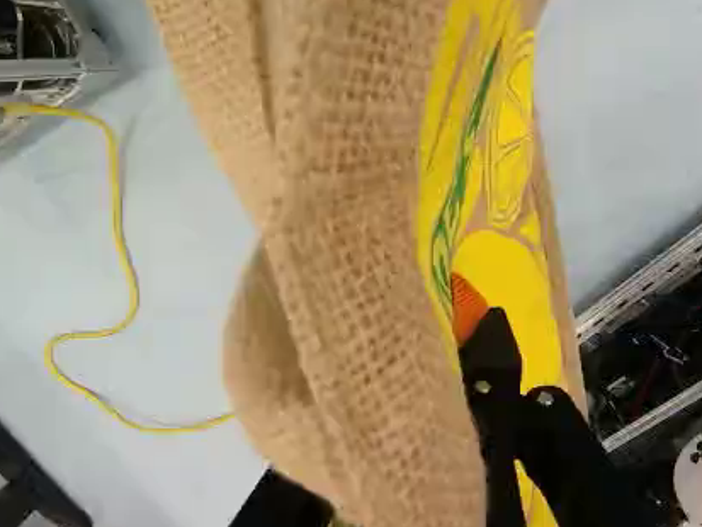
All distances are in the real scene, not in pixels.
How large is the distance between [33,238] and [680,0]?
1273 mm

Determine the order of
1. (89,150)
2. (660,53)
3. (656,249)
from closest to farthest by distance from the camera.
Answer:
(660,53) < (656,249) < (89,150)

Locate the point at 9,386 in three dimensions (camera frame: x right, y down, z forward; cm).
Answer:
(-85.1, 30.7, 125.0)

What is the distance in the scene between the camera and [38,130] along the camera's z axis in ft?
2.842

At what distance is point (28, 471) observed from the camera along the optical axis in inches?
52.82

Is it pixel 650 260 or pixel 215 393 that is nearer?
pixel 650 260

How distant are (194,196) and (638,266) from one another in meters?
0.835

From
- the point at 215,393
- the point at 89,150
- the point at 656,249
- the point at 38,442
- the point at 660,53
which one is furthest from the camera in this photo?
the point at 38,442

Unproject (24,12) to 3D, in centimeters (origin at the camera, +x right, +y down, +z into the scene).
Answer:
(-44.4, -34.7, 62.2)

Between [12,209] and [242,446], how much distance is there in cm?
71.4

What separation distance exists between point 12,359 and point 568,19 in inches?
56.54

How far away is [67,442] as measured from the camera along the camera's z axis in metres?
1.295

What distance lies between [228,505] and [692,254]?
127.6 cm

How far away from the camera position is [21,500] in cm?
131.6

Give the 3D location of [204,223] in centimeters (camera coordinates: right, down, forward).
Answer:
(-27.3, -8.0, 85.8)

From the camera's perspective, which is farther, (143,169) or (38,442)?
(38,442)

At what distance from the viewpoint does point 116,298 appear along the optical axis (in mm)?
1006

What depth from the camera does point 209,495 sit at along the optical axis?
124.1 cm

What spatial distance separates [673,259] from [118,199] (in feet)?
3.334

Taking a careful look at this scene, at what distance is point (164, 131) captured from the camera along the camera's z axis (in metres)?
0.795

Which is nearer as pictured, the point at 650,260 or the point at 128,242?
the point at 650,260

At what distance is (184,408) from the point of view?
111.0 centimetres

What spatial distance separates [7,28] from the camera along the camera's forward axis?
0.602 meters
